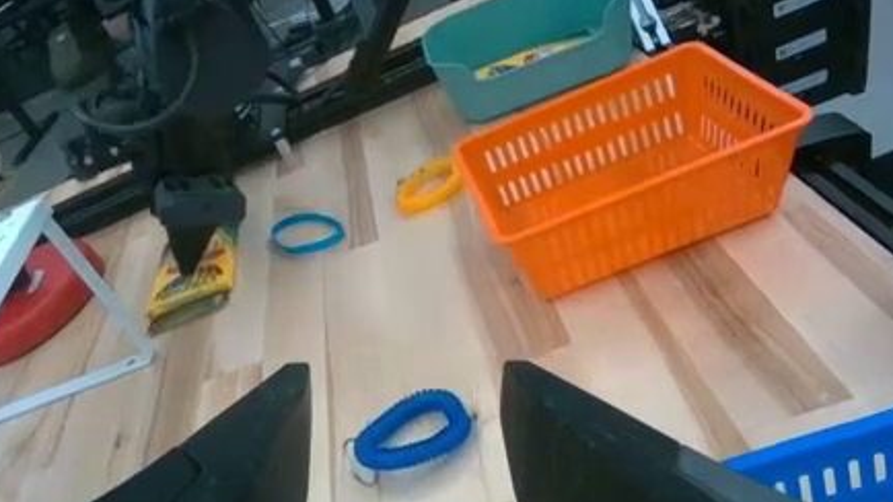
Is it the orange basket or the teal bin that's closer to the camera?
orange basket
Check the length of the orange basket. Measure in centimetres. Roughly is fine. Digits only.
17
